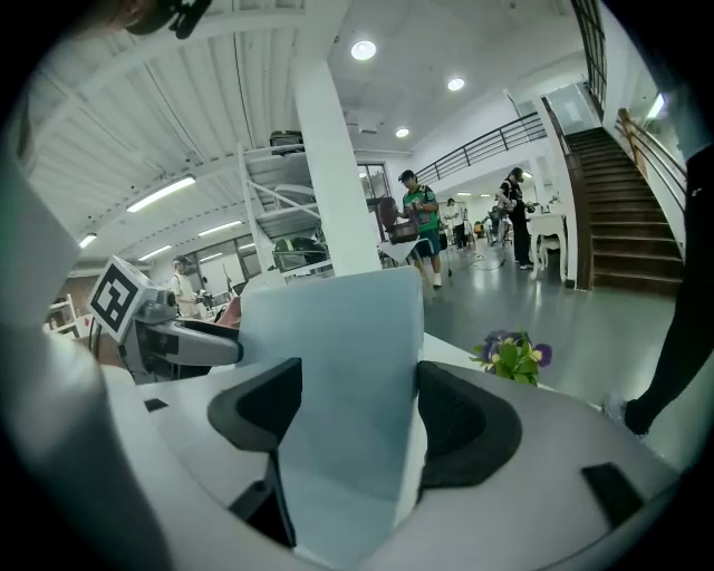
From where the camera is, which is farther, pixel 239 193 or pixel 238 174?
pixel 239 193

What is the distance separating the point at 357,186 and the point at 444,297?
5.407ft

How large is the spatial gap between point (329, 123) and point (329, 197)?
53.3cm

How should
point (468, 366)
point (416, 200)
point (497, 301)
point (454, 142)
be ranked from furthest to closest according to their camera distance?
point (454, 142)
point (416, 200)
point (497, 301)
point (468, 366)

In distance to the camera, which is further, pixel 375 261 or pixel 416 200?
pixel 416 200

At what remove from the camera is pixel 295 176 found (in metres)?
1.39

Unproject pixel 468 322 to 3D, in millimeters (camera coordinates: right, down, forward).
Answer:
(956, 387, 1314)

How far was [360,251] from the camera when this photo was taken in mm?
1008

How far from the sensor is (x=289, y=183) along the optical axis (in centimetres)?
148.9

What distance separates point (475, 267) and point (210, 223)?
20.523 feet

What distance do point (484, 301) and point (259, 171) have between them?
2.43 metres

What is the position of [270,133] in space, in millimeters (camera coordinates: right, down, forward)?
(-1218, -2001, 1724)

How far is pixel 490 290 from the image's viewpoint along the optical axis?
1737mm

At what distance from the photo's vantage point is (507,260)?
2.58m

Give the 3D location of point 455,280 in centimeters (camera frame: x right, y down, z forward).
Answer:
(147.2, 2.3, 237.8)

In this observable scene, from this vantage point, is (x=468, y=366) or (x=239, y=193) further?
(x=239, y=193)

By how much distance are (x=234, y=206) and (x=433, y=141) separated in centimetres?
745.7

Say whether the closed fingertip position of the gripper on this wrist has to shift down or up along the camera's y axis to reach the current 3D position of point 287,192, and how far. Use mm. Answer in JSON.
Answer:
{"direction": "up", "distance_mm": 708}

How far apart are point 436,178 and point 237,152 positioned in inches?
275.43

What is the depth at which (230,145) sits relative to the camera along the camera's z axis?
5.291 ft

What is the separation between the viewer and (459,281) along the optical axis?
2314mm

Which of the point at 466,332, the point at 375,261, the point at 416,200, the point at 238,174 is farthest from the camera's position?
the point at 238,174

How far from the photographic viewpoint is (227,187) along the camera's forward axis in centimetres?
265.2

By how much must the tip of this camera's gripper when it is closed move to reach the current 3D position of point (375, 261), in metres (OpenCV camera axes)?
(0.107, -0.162, 0.935)

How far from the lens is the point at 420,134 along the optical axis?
212.90 inches

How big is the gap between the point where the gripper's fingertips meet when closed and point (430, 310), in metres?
1.83

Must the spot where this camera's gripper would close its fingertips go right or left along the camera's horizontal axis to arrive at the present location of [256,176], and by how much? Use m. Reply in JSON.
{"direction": "left", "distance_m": 0.853}
